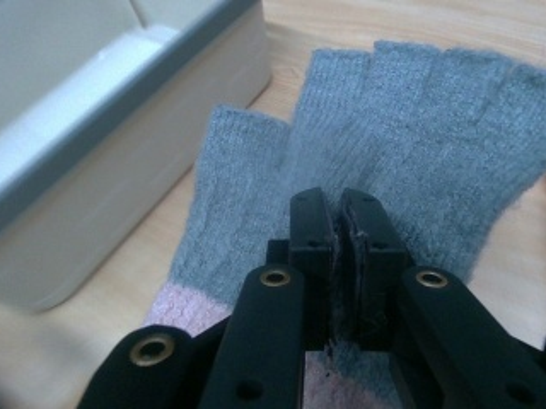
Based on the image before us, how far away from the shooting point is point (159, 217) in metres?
0.251

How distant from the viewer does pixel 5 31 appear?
0.298 m

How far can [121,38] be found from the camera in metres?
0.368

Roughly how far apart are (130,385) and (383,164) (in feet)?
0.271

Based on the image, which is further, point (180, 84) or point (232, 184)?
point (180, 84)

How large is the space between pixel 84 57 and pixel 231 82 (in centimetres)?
18.1

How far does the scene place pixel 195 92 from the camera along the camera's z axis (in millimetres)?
230

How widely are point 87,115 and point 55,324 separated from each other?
0.127m

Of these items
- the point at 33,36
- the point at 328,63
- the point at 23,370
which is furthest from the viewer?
the point at 33,36

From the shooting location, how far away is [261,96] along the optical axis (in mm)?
296

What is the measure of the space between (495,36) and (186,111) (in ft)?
0.824

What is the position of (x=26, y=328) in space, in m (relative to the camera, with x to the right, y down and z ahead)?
(-0.145, 0.073, 0.226)

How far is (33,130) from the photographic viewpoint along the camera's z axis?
321 mm

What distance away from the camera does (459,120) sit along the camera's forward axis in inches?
3.82

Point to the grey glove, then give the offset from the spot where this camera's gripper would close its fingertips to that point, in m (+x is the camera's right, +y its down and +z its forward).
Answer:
(412, 145), offset (0.024, -0.023, -0.009)

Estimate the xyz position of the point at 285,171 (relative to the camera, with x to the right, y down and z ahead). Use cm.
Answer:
(0.4, -1.0, 11.6)

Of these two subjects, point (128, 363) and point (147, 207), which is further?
point (147, 207)

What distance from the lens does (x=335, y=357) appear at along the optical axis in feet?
0.270
